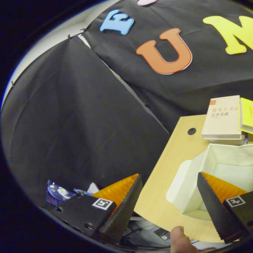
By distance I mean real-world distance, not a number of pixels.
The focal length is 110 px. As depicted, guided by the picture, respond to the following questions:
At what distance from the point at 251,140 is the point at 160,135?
2.704 feet

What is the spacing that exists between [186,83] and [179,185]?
0.663 meters

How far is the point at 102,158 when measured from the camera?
93.8cm

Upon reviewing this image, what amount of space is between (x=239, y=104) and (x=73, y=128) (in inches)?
43.13

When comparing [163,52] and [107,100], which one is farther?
[107,100]

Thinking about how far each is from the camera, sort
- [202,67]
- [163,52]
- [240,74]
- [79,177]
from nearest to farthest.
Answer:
1. [240,74]
2. [202,67]
3. [163,52]
4. [79,177]

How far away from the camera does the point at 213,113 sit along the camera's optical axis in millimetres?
402

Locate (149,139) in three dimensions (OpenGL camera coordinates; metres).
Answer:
(0.210, -0.140, -1.026)

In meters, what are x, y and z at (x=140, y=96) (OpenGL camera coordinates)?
(0.113, 0.305, -0.989)

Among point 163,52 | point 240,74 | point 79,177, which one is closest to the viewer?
point 240,74

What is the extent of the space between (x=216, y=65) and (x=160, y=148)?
947 millimetres

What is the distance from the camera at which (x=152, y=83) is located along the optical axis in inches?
30.36

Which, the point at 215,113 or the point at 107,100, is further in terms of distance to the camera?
the point at 107,100

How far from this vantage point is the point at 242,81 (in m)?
0.297

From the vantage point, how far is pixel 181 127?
2.299 feet

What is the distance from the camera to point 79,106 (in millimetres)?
884

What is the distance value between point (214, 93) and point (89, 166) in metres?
1.132

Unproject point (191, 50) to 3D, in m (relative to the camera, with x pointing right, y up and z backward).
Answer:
(0.293, 0.484, -0.406)

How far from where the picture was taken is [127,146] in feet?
3.227

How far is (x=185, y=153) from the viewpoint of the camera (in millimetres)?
509

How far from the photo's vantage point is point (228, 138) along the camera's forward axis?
0.952 ft

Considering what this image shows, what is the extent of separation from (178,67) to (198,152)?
574 mm
